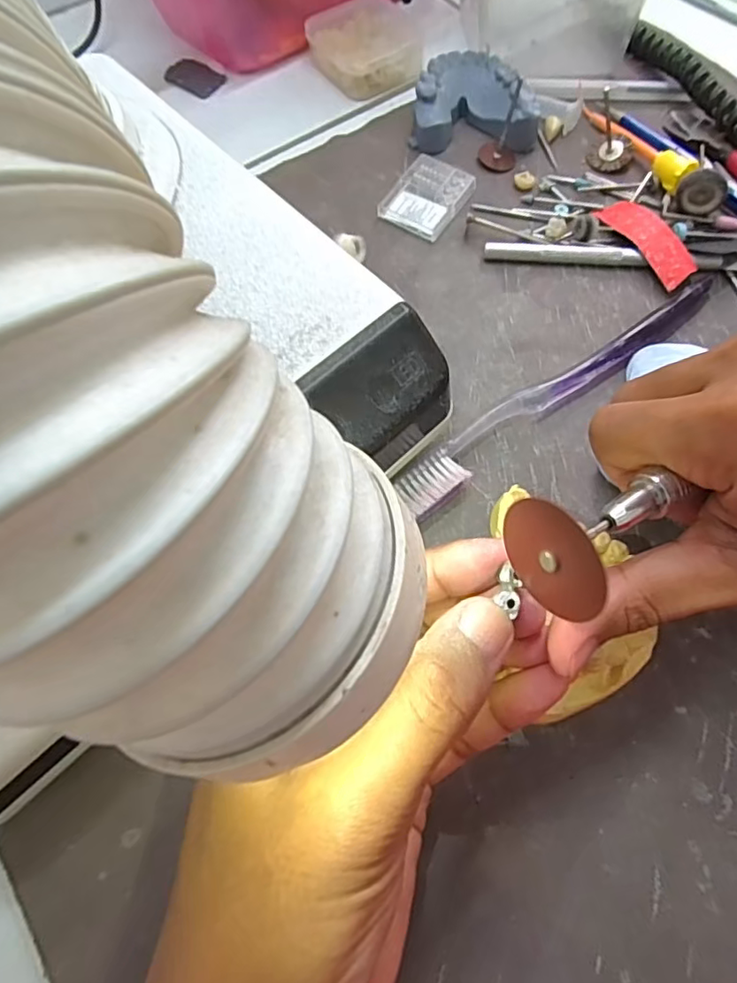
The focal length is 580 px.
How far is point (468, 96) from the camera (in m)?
0.305
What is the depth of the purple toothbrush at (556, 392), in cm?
25.3
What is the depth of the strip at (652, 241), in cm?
28.7
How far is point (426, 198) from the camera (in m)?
0.293
